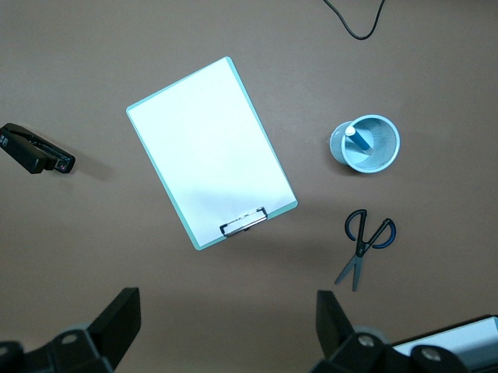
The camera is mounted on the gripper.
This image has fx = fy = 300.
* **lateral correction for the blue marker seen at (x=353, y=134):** Right
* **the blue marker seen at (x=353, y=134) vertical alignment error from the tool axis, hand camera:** 4.2 in up
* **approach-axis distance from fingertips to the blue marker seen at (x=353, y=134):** 13.0 in
